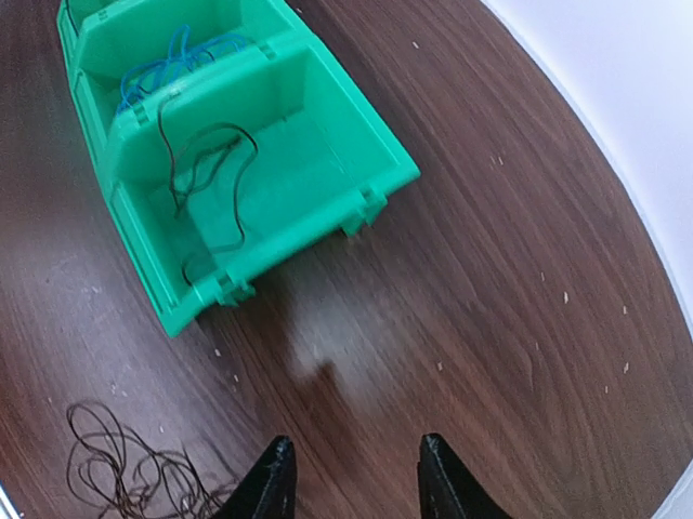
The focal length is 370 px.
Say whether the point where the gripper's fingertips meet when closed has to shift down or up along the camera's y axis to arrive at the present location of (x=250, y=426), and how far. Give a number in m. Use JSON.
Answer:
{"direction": "down", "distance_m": 0.066}

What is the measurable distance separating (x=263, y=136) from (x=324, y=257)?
108mm

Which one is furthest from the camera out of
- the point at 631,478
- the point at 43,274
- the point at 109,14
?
the point at 631,478

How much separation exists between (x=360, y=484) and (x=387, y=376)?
8.7 centimetres

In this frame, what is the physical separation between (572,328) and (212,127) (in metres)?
0.337

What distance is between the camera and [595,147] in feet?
1.096

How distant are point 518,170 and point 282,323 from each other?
0.245 m

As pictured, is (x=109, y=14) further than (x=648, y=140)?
No

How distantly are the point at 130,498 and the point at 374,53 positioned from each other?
0.440m

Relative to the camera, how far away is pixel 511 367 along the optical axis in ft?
0.890

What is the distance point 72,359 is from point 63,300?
0.157 ft

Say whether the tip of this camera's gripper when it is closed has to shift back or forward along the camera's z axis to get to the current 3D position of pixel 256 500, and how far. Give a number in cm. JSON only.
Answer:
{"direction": "back", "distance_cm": 3.1}

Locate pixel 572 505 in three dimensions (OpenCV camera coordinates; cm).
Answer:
(21.3, 24.0, 25.4)

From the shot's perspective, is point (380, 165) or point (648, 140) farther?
point (648, 140)

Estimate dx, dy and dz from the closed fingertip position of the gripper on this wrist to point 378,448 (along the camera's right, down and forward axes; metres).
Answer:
(0.018, 0.086, 0.153)

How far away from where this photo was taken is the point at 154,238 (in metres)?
0.217

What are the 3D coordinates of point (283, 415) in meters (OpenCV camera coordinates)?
(-0.049, 0.112, 0.241)

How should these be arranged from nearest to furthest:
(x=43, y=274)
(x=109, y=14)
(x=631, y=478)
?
(x=109, y=14) < (x=43, y=274) < (x=631, y=478)

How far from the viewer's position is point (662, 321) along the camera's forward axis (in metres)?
0.307

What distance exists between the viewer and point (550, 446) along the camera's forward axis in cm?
26.3

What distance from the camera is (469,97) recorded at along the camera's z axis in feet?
1.039

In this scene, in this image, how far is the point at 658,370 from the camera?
11.64 inches

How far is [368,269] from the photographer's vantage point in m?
0.270

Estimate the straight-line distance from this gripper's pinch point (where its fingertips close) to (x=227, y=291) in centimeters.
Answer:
11.5

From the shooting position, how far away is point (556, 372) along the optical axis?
0.907 feet

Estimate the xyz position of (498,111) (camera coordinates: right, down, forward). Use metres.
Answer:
(0.143, -0.141, 0.319)
